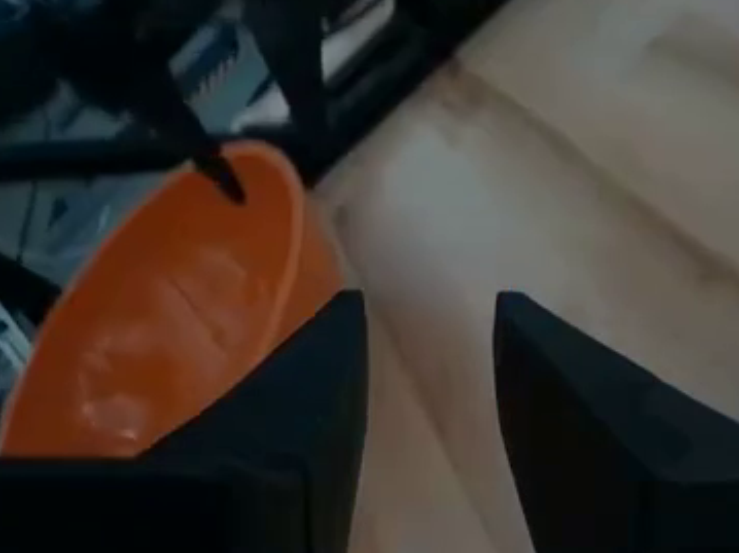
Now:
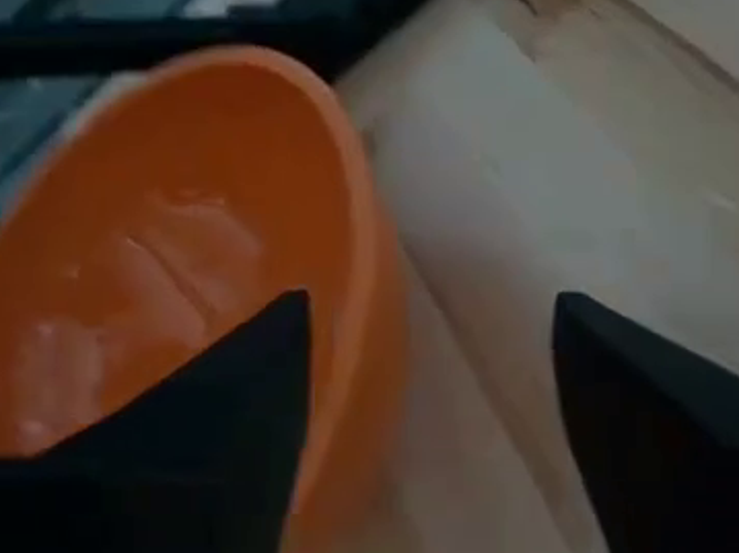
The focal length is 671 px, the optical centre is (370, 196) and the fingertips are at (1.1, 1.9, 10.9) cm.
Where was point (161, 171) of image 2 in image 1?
[190, 232]
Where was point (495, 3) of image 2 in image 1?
[431, 111]
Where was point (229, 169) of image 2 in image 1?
[233, 228]
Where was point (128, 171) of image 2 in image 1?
[167, 233]
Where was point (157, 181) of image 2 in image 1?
[186, 240]
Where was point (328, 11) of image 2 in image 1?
[318, 122]
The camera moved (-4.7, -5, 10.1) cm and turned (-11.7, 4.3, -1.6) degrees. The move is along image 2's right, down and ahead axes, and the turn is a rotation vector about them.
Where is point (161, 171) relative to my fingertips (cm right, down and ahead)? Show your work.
Same point in image 1: (190, 232)
Lens distortion: small
Without the rotation = (190, 232) rotated by (11.7, -4.3, 1.6) degrees = (133, 87)
Shift in y = 87 - 171 = -84 px
Pixels from centre = 87 - 196 = -109 px
Depth = (focal length * move down - pixels from centre * move ahead) / shift = (671 * (-5) - (-109) * 10.1) / (-84) = (-3355 - (-1100.9)) / (-84) = -2254.1 / (-84) = 26.8 cm
Right of the camera = (x - centre x) * depth / focal length = (161 - 370) * 26.8 / 671 = -8.3 cm
Down from the camera = (y - centre y) * depth / focal length = (171 - 196) * 26.8 / 671 = -1.0 cm
From the fingertips = (right, down, depth) - fingertips = (-8.3, -1.0, 26.8) - (1.1, 1.9, 10.9) = (-9.4, -2.9, 15.9) cm
Between the fingers? no
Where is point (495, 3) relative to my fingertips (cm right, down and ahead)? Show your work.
Same point in image 1: (431, 111)
Lens distortion: small
Without the rotation = (431, 111) rotated by (11.7, -4.3, 1.6) degrees = (386, -32)
Shift in x = 386 - 495 = -109 px
Pixels from centre = 386 - 370 = 16 px
Depth = (focal length * move right - pixels from centre * move ahead) / shift = (671 * (-4.7) - 16 * 10.1) / (-109) = (-3153.7 - 161.6) / (-109) = -3315.3 / (-109) = 30.4 cm
Right of the camera = (x - centre x) * depth / focal length = (495 - 370) * 30.4 / 671 = 5.7 cm
Down from the camera = (y - centre y) * depth / focal length = (3 - 196) * 30.4 / 671 = -8.7 cm
From the fingertips = (right, down, depth) - fingertips = (5.7, -8.7, 30.4) - (1.1, 1.9, 10.9) = (4.6, -10.6, 19.5) cm
Between the fingers? no
